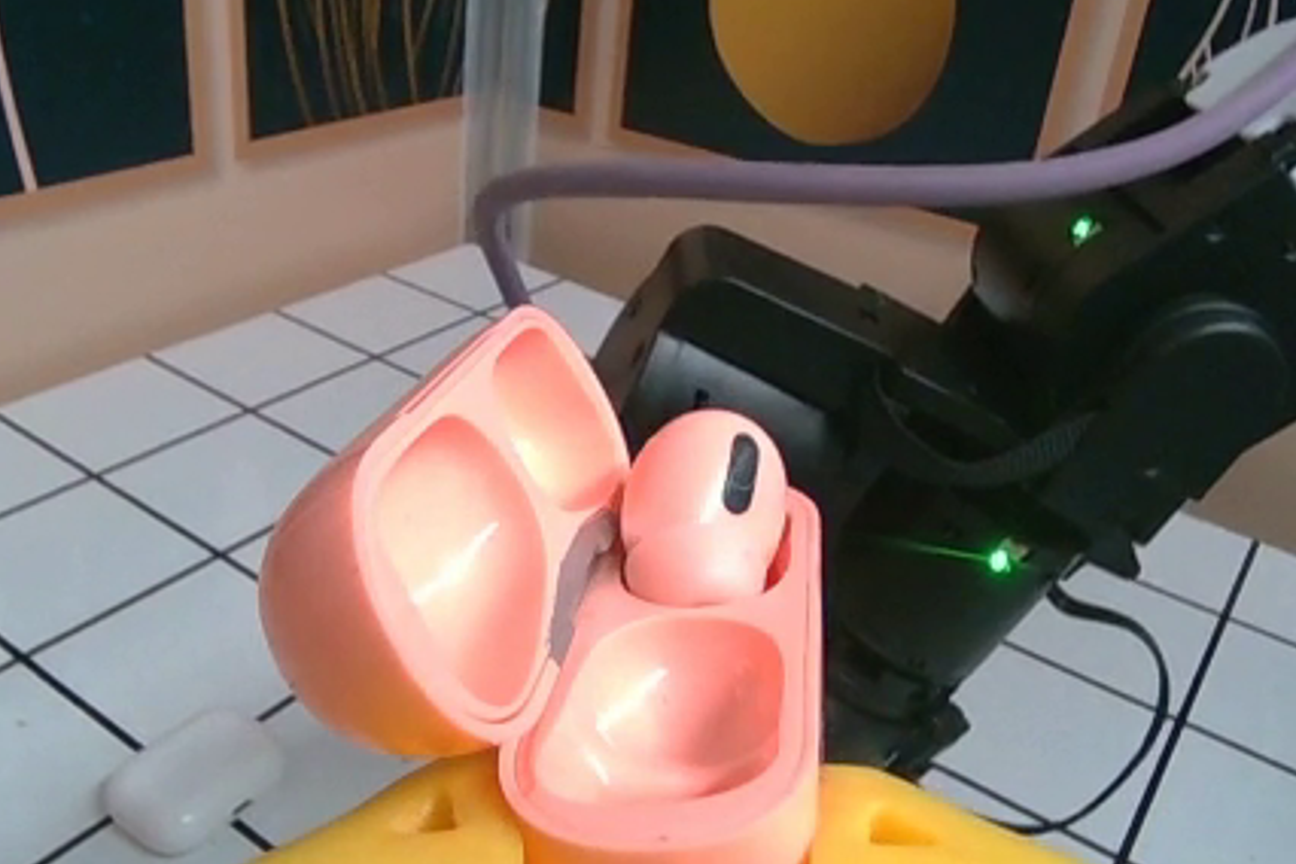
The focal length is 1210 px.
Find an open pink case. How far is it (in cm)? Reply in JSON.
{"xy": [652, 792], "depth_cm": 8.4}
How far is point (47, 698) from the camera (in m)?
0.475
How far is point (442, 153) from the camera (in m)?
0.934
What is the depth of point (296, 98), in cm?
79.3
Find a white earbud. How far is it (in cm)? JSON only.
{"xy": [707, 512], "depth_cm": 10.5}
